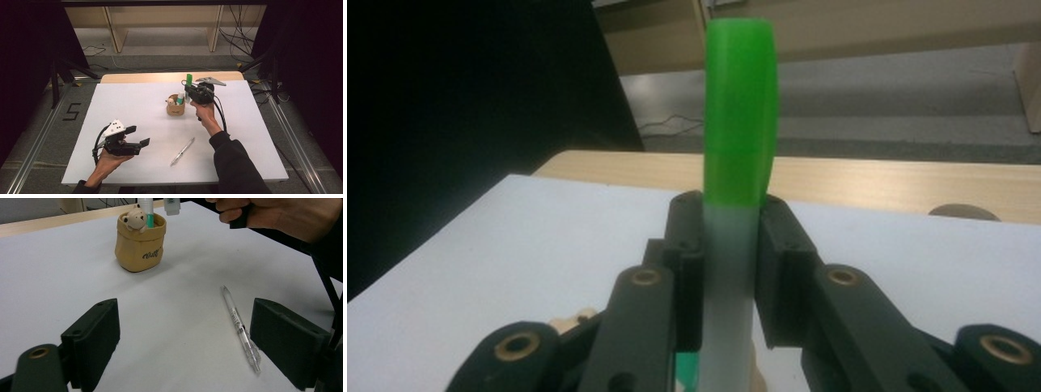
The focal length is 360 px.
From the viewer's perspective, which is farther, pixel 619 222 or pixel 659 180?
pixel 659 180

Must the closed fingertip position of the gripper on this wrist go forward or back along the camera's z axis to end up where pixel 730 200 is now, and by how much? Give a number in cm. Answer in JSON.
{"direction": "back", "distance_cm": 3.3}

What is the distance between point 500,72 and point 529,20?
22.5cm

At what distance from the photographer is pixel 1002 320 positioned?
20.2 cm

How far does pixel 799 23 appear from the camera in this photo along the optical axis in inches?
53.86

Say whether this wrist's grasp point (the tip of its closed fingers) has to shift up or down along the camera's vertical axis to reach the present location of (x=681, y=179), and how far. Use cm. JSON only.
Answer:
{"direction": "up", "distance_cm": 2.7}

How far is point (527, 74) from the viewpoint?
1.115m

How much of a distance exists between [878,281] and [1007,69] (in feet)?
6.999

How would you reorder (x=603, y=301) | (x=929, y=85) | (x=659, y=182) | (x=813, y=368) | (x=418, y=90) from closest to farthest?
(x=813, y=368)
(x=603, y=301)
(x=659, y=182)
(x=418, y=90)
(x=929, y=85)

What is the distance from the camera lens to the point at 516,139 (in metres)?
1.065

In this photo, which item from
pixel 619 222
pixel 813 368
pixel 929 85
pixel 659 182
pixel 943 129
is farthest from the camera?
pixel 929 85

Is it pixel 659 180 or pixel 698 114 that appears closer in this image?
pixel 659 180

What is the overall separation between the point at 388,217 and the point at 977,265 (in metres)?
1.064

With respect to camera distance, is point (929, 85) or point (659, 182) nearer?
point (659, 182)

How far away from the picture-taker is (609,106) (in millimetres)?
1344

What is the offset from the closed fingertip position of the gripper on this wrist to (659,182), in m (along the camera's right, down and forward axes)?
(-0.052, -0.024, 0.329)

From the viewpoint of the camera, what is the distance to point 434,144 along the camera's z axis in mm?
897

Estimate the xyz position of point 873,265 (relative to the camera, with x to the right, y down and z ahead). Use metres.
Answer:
(0.127, 0.049, 0.251)

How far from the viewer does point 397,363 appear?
11.52 inches

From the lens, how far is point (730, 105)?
72 millimetres

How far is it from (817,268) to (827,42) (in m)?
1.530

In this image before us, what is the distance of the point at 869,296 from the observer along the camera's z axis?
6.4 centimetres

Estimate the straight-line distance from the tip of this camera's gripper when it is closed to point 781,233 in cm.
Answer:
3.6

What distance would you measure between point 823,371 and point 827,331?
10mm

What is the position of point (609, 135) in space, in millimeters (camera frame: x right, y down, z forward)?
(-316, -226, 1347)

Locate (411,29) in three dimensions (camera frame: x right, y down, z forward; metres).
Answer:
(-0.718, -0.424, 0.900)

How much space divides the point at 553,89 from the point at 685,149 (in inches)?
31.03
